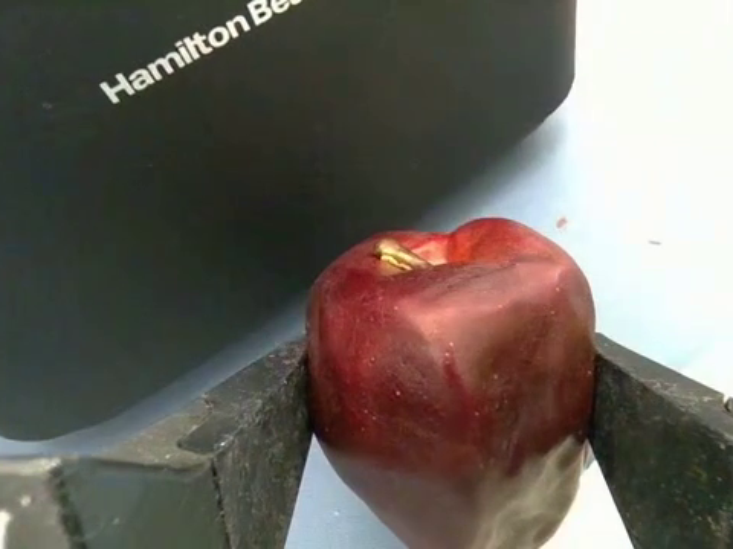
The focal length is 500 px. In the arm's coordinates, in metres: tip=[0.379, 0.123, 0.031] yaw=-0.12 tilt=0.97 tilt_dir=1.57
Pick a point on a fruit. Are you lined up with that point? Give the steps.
Fruit: pixel (446, 366)
Spot straight below the gripper: (446, 365)
Gap right in the image ≈ 0.002 m
Gap up in the image ≈ -0.013 m
Image right, in the arm's axes = (cos(yaw), sin(yaw)) = (cos(-0.12), sin(-0.12)) = (0.993, -0.120)
Image up, in the arm's axes = (-sin(yaw), cos(yaw)) = (0.120, 0.993)
Move = gap right × image right + gap up × image up = 0.002 × (0.993, -0.120) + (-0.013) × (0.120, 0.993) = (0.000, -0.013) m
Target = tip + move = (0.379, 0.123) + (0.000, -0.013) = (0.379, 0.110) m
Distance to move = √(0.000² + (-0.013)²) = 0.013 m
Lined up (within 0.02 m)? 0.013 < 0.02, so yes
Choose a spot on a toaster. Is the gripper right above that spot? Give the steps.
Toaster: pixel (184, 168)
Spot straight below the gripper: (446, 365)
Gap right in the image ≈ -0.062 m
Gap up in the image ≈ 0.048 m
Image right, in the arm's axes = (cos(yaw), sin(yaw)) = (cos(-0.12), sin(-0.12)) = (0.993, -0.120)
Image up, in the arm's axes = (-sin(yaw), cos(yaw)) = (0.120, 0.993)
Move = gap right × image right + gap up × image up = -0.062 × (0.993, -0.120) + 0.048 × (0.120, 0.993) = (-0.056, 0.055) m
Target = tip + move = (0.379, 0.123) + (-0.056, 0.055) = (0.323, 0.178) m
Distance to move = √((-0.056)² + 0.055²) = 0.078 m
Lined up (within 0.02 m)? 0.078 ≥ 0.02, so no
